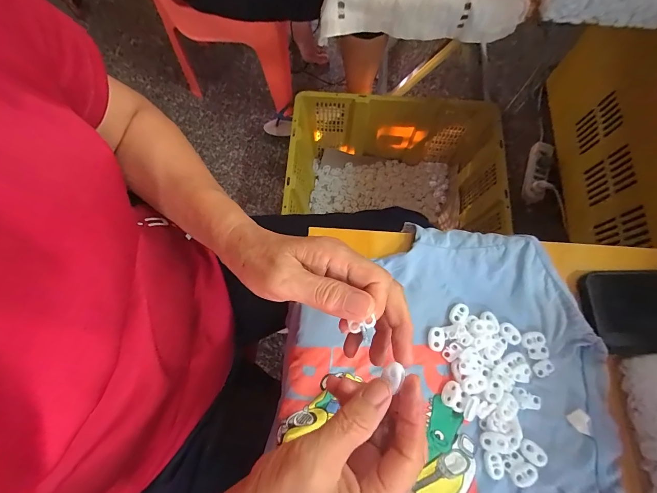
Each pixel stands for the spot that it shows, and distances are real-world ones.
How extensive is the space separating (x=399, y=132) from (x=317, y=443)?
79.2 centimetres

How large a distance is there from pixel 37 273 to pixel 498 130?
2.840 feet

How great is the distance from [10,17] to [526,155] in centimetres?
110.7

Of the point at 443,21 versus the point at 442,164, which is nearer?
the point at 443,21

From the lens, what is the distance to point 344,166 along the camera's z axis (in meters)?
0.934

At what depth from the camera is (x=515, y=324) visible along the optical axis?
0.315 meters

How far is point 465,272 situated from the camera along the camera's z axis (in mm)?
333

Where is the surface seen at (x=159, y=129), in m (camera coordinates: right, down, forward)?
(-0.167, -0.116, 0.319)

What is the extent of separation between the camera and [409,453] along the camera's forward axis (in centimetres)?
18.7

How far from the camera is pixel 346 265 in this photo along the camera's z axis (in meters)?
0.214

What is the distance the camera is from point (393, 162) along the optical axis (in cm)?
92.5

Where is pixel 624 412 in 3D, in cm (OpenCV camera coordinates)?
(27.2, 15.2, 29.1)

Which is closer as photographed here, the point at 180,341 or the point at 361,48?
the point at 180,341

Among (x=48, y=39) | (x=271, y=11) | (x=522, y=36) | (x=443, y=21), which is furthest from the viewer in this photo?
(x=522, y=36)

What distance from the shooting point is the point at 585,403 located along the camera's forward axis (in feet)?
0.967

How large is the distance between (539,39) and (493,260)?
1214 millimetres

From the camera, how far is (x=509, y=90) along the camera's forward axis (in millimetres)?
1067

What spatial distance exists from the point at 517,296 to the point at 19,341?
38.8 cm

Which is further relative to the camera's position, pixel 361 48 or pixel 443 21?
pixel 361 48

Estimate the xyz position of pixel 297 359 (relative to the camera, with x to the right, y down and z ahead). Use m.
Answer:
(-0.030, 0.109, 0.310)

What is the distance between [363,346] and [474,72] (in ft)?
3.415

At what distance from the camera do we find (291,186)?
69.6 cm

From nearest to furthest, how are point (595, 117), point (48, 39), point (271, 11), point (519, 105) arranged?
point (48, 39), point (271, 11), point (595, 117), point (519, 105)
